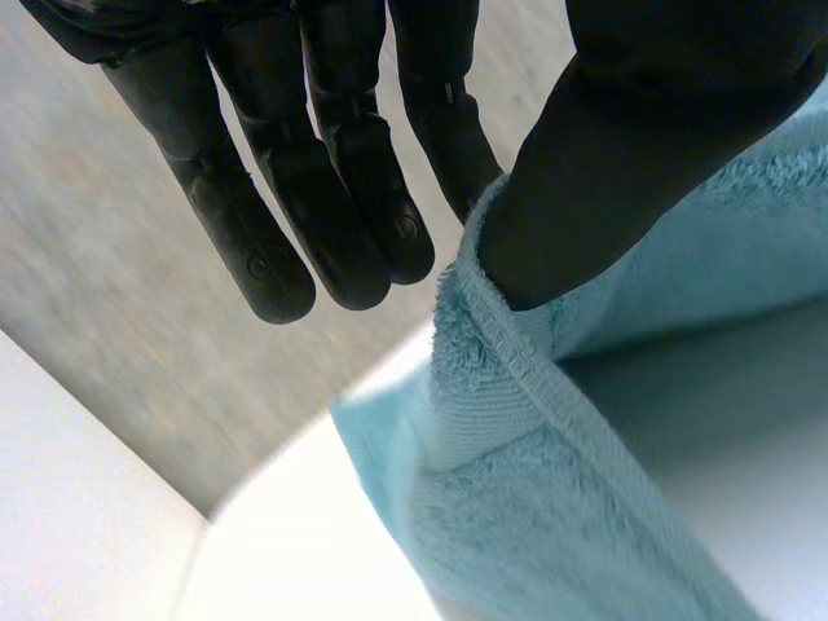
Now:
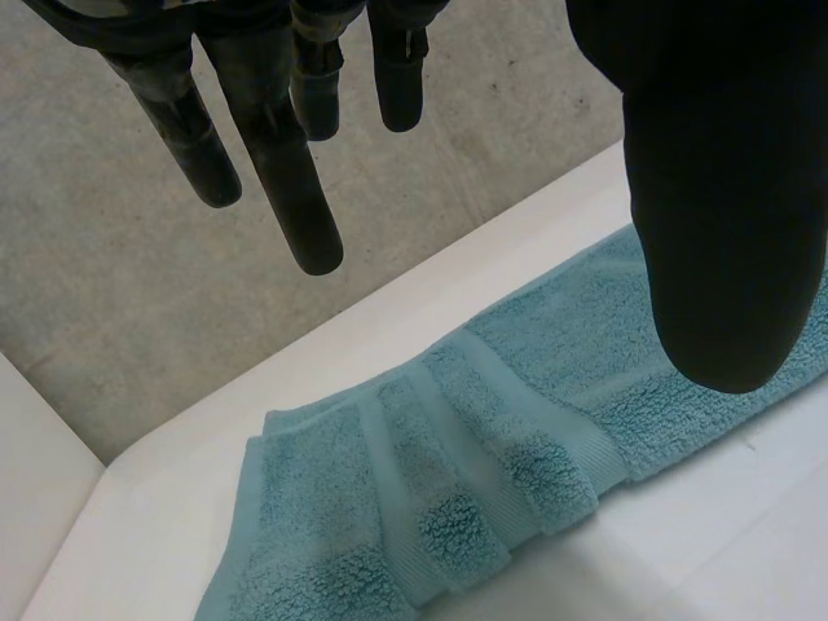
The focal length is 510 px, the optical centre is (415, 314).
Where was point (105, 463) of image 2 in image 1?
[205, 515]
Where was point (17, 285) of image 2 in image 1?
[111, 363]
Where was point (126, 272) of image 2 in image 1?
[201, 336]
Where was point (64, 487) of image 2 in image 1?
[176, 543]
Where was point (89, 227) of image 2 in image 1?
[165, 300]
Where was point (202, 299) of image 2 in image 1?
[272, 351]
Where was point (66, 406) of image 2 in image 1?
[166, 468]
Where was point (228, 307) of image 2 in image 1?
[297, 354]
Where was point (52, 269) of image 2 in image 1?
[138, 344]
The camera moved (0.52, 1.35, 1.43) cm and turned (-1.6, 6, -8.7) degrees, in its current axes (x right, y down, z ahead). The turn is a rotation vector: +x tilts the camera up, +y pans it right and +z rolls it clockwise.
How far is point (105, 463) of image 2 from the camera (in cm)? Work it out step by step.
Match in image 1: (205, 515)
Lens distortion: small
Corrected for the turn = (205, 515) rotated by (1.6, -6, 8.7) degrees = (113, 470)
Parallax in x = 113 − 105 = 8 px, too small to triangulate
Depth ≈ 61.1 cm
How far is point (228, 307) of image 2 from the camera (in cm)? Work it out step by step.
Match in image 1: (297, 354)
Lens distortion: small
Corrected for the turn = (297, 354) rotated by (1.6, -6, 8.7) degrees = (236, 318)
Parallax in y = 318 − 307 = 11 px
Pixels from centre = 318 − 314 = 4 px
Depth = (focal length × move down − pixels from centre × move ahead) ÷ parallax = (510 × 1.35 − 4 × 1.43) ÷ 11 = (688.5 − 5.72) ÷ 11 = 682.78 ÷ 11 = 62.1 cm
